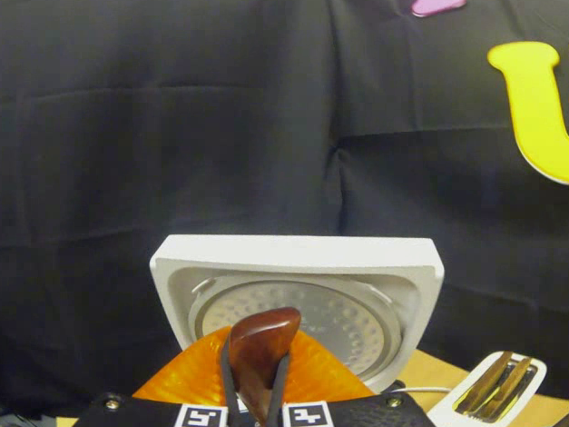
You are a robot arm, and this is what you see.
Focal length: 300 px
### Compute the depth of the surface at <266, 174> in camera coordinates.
Around 28.6 inches.

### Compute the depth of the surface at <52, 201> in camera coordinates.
Around 19.5 inches.

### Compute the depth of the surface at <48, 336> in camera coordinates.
Around 20.3 inches.

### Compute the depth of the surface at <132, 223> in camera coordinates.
Around 23.6 inches.

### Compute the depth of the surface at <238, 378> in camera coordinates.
Around 3.8 inches.

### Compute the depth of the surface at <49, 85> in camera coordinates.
Around 16.9 inches.

